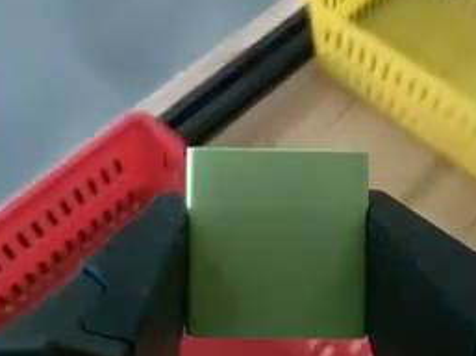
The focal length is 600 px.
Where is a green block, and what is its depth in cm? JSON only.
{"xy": [276, 199], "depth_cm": 10.6}
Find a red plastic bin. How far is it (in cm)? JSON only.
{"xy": [10, 262], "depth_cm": 24.3}
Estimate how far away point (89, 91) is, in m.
1.338
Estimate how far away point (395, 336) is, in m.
0.083
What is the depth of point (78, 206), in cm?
25.5
